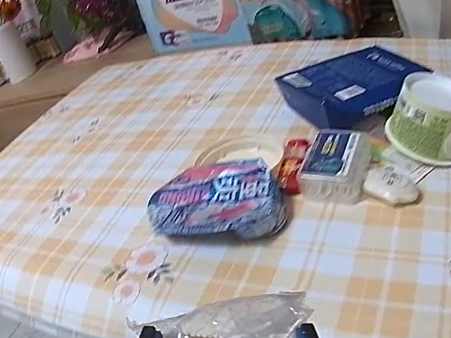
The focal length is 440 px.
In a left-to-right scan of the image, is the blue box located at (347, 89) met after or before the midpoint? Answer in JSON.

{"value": "after"}

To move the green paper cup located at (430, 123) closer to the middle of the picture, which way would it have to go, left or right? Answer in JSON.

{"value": "left"}

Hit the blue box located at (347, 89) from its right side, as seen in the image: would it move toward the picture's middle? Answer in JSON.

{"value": "yes"}

